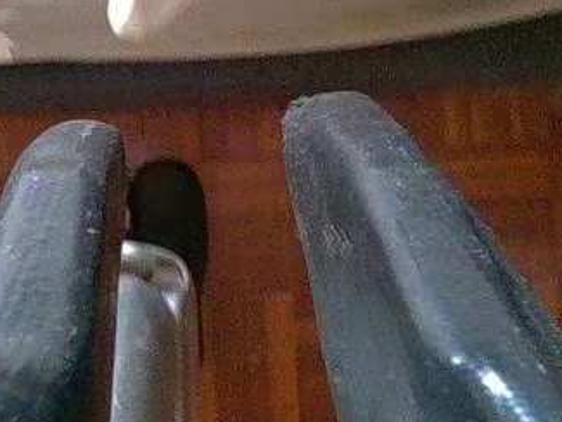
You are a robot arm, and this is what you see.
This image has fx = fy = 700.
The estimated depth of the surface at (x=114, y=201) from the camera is 77 mm.
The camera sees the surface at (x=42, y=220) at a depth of 66 mm.
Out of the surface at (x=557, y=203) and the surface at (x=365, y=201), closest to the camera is the surface at (x=365, y=201).
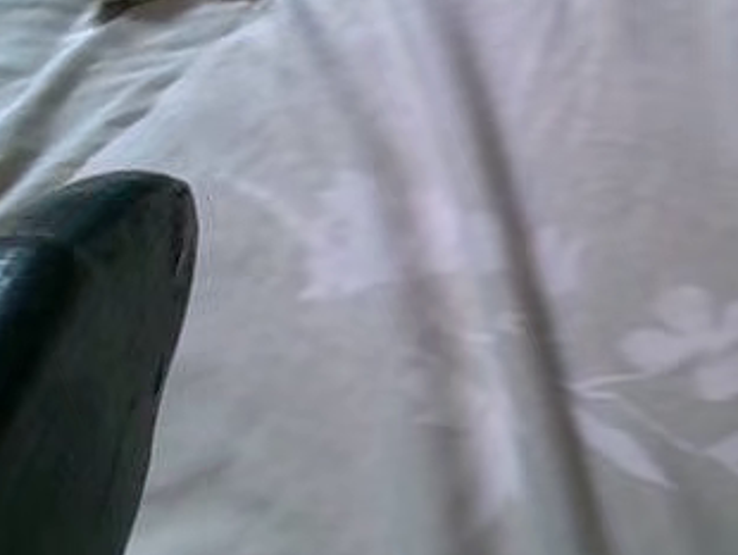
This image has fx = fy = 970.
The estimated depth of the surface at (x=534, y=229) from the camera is 276 mm.
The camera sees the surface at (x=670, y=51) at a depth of 309 mm.
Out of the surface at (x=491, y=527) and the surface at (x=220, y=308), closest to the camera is the surface at (x=491, y=527).
